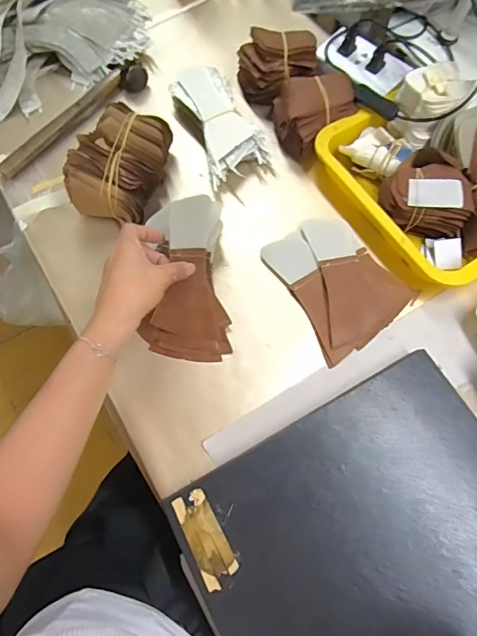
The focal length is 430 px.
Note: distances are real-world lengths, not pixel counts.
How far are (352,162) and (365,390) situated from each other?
0.949 feet

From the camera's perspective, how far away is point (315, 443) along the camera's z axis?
16.54 inches

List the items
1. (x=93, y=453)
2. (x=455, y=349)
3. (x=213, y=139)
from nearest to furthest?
(x=455, y=349) < (x=213, y=139) < (x=93, y=453)

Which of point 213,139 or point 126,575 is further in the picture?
point 213,139

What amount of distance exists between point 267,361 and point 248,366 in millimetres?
22

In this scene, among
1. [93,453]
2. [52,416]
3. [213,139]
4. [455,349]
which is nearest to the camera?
[52,416]

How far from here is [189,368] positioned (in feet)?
1.547

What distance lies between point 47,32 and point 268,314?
51.8cm

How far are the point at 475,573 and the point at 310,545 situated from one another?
145 millimetres

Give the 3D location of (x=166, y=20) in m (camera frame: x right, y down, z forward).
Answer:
(-0.112, -0.465, 0.673)

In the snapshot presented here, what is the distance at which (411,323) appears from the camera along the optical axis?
483 millimetres

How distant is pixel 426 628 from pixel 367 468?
5.17 inches

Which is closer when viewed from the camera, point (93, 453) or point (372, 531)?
point (372, 531)

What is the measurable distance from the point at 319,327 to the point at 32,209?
0.394 m

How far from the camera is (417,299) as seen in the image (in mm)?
493

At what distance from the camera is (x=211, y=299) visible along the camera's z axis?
0.478m

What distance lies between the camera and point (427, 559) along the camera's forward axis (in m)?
0.381

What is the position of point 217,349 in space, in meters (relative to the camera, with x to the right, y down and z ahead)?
(-0.023, 0.035, 0.476)

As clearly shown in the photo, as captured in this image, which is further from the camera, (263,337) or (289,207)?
(289,207)

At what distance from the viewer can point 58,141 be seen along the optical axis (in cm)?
59.2

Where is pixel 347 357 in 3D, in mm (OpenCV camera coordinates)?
(119, 43, 470)

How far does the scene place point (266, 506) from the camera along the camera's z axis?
0.399m

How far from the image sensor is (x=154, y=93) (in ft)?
2.059
